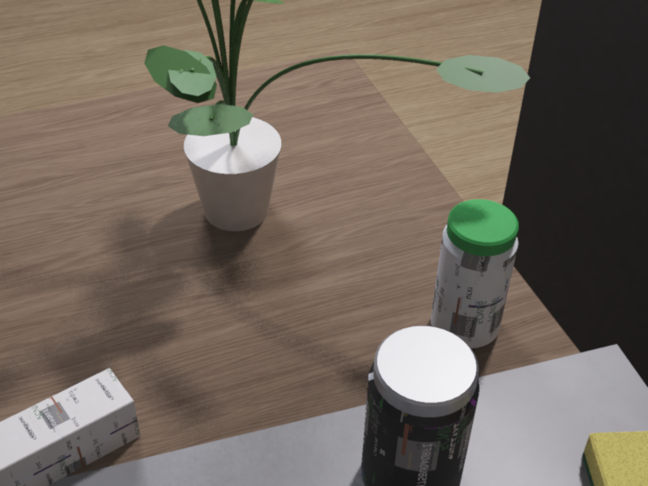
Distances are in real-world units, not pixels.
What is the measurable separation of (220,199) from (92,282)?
0.139 meters

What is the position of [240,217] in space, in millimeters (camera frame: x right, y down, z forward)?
(-79, -24, 896)

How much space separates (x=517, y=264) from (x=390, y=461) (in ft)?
2.895

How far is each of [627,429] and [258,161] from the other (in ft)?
1.279

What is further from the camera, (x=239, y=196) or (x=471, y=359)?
(x=239, y=196)

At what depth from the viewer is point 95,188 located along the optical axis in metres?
0.954

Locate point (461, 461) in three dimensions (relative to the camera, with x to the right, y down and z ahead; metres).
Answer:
(0.096, 0.153, 0.658)

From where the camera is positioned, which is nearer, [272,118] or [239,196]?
[239,196]

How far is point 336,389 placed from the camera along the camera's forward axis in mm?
772

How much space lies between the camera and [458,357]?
62.5 cm

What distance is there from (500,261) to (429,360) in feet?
0.479

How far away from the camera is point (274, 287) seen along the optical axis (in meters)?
0.856

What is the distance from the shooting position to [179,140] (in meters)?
1.016

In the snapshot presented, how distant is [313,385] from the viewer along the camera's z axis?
2.540 ft

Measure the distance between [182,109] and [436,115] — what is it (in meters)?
1.220

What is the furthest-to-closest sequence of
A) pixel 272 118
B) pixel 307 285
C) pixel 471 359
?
pixel 272 118 → pixel 307 285 → pixel 471 359

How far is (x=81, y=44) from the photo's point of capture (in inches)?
94.16

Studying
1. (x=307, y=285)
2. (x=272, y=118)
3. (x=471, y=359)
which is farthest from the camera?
(x=272, y=118)

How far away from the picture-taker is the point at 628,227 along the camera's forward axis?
3.876 feet

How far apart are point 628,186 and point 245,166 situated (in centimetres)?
54.1

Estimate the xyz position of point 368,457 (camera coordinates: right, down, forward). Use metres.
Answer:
(0.031, 0.152, 0.670)

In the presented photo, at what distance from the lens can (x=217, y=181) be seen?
33.69 inches

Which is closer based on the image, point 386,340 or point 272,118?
point 386,340
